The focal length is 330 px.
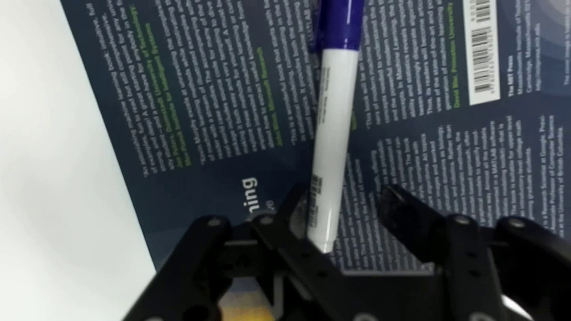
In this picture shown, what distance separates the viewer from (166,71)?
0.485ft

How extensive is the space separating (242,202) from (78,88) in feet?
0.302

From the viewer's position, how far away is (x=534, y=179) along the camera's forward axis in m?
0.166

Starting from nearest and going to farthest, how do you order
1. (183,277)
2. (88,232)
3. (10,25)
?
1. (183,277)
2. (10,25)
3. (88,232)

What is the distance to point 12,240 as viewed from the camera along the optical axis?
17.2 centimetres

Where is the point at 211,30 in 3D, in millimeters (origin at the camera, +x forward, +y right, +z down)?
(144, -33, -58)

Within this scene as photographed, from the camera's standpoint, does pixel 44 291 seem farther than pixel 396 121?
Yes

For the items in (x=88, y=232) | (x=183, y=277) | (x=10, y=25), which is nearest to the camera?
(x=183, y=277)

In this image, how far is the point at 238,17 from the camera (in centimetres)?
14.3

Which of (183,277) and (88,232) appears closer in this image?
(183,277)

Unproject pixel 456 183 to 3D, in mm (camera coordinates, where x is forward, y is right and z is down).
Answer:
(166, 86, 11)

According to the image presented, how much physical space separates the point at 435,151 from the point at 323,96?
65mm

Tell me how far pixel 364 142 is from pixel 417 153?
2.7 cm

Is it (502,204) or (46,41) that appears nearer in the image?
(46,41)

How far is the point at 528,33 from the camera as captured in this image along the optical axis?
0.149m

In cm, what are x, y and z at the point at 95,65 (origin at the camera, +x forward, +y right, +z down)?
(14.6, -8.5, -4.3)

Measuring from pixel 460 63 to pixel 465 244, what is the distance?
0.297ft

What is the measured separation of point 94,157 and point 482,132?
7.45 inches

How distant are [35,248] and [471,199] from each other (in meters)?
0.229

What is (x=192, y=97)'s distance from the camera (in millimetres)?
151

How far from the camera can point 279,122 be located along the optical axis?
0.155 m

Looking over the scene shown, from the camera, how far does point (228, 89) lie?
0.494ft

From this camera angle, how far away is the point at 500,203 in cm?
16.9
